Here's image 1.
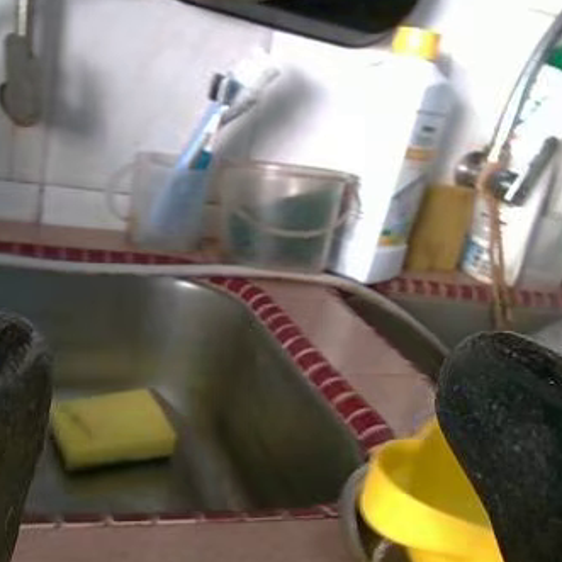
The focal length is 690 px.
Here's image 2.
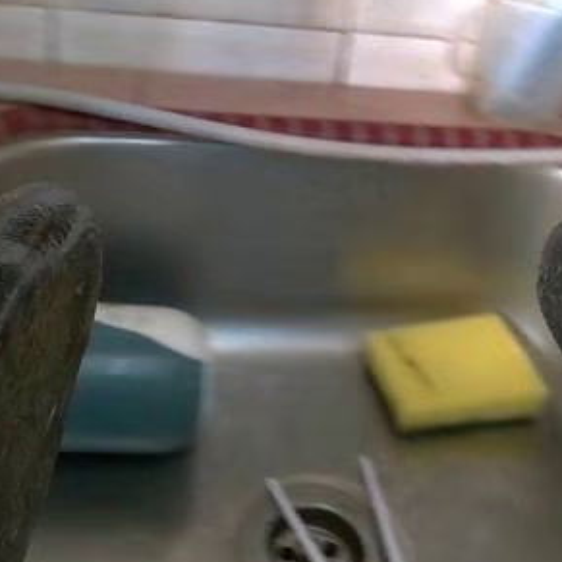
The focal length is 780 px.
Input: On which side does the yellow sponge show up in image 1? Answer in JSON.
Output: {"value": "left"}
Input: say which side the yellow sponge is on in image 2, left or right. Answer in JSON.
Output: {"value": "right"}
